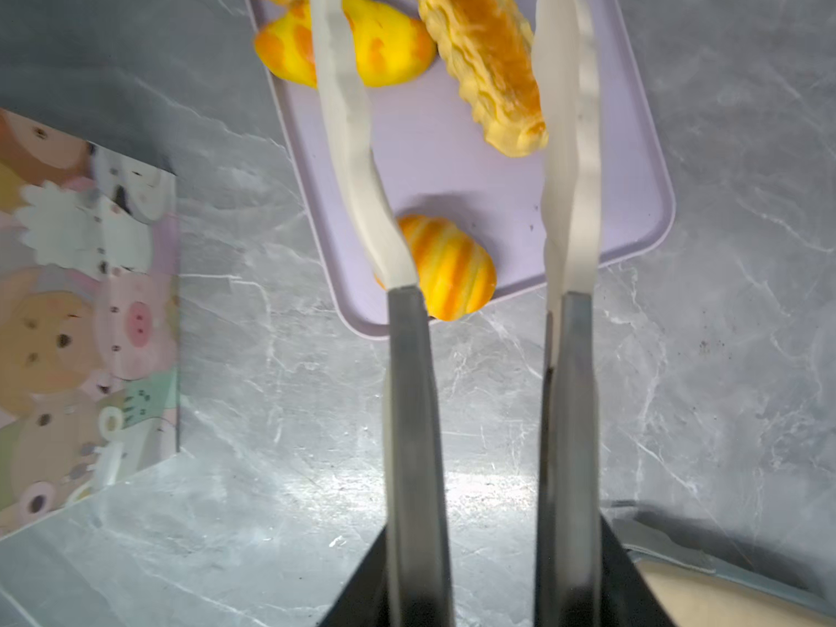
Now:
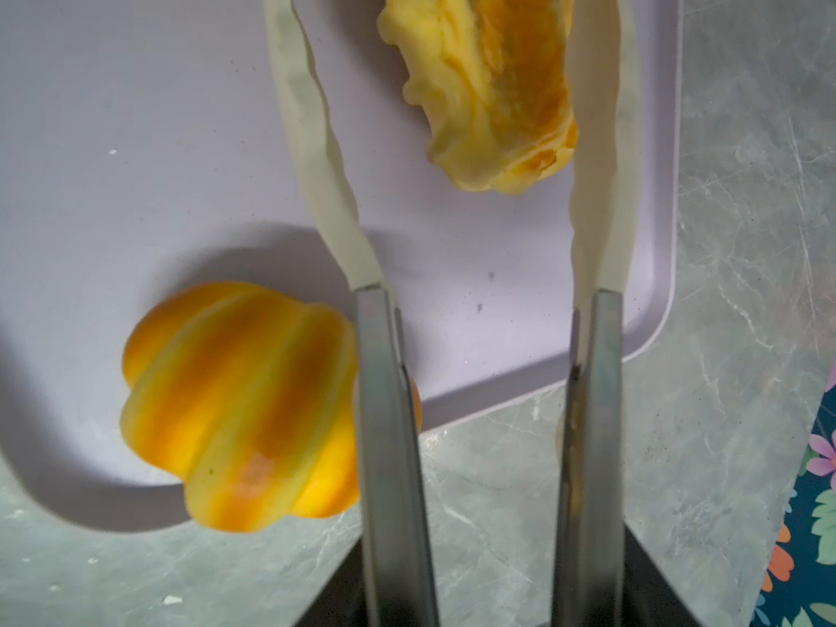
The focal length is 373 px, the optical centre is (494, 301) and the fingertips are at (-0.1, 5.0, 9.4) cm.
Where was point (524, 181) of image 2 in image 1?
[532, 139]
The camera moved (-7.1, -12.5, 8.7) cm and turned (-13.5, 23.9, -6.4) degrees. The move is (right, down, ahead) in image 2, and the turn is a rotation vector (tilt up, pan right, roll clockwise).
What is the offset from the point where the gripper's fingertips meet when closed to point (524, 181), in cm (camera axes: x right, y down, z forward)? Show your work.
Match in image 1: (532, 139)
Lens distortion: small, but non-square pixels can throw off triangulation
Depth: about 13.3 cm
Right of the camera: about 1.1 cm
Down from the camera: about -4.0 cm
From the fingertips = (right, down, depth) - fingertips = (1.1, -4.0, 13.3) - (-0.1, 5.0, 9.4) = (1.2, -9.0, 3.9) cm
Between the fingers? no
